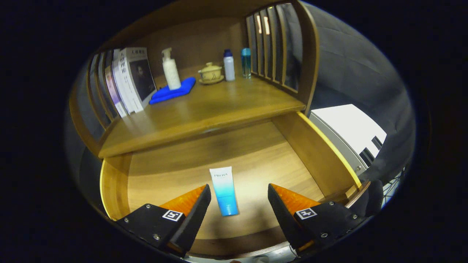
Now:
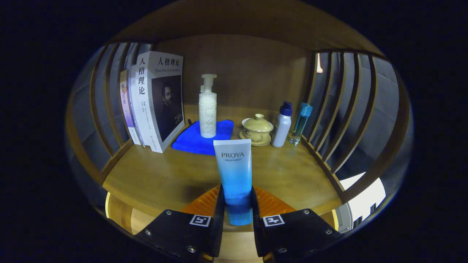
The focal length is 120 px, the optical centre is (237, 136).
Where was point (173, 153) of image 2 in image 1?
[151, 108]
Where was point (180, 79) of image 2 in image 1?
[147, 61]
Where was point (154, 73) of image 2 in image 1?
[130, 59]
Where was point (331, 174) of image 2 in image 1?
[281, 85]
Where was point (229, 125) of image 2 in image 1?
[191, 80]
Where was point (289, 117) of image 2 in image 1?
[231, 57]
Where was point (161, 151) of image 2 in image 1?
[142, 109]
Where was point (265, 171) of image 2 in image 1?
[221, 93]
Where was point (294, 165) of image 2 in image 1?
[246, 87]
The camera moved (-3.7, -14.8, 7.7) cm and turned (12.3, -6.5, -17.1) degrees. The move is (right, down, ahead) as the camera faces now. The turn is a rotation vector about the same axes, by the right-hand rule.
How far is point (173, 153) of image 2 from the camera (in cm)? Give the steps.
Match in image 1: (151, 108)
Lens distortion: too large to triangulate
Depth ≈ 25.2 cm
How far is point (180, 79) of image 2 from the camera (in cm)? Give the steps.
Match in image 1: (147, 61)
Lens distortion: too large to triangulate
Depth ≈ 27.7 cm
